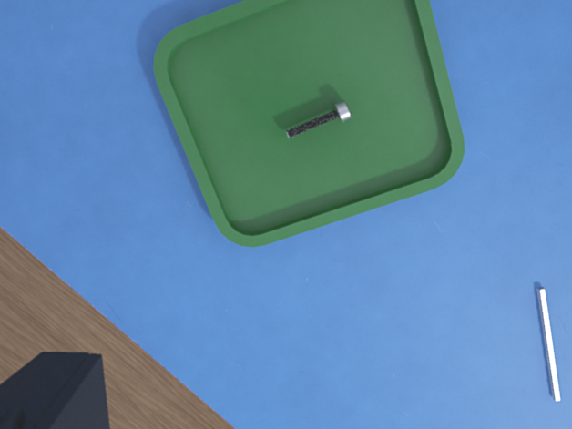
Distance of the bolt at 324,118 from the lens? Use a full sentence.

The distance between the lens and the bolt at 324,118 is 26.7 cm.

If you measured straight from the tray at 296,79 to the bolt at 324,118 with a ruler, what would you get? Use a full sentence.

A straight line from the tray at 296,79 to the bolt at 324,118 would be 2.7 cm long.

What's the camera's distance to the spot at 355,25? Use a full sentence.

The range from the camera to the spot at 355,25 is 26.0 cm.

